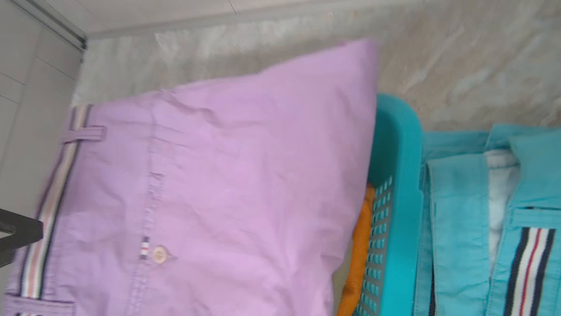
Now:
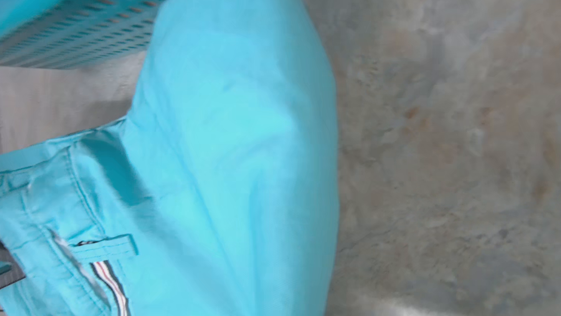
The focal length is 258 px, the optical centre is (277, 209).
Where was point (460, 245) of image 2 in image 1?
out of view
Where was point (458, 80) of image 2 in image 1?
out of view
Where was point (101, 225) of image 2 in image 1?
out of view
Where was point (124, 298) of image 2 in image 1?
out of view
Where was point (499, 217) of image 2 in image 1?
out of view
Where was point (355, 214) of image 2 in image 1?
out of view
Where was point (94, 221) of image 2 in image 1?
out of view
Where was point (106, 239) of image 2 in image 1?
out of view
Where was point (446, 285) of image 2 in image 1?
out of view
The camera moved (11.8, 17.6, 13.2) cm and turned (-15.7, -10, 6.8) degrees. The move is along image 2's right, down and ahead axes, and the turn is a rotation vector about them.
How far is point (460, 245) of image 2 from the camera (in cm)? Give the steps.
In image 1: out of view, so can't triangulate
Depth by eye ≈ 11.3 cm
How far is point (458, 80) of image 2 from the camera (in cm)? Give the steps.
In image 1: out of view, so can't triangulate
Depth by eye ≈ 10.8 cm
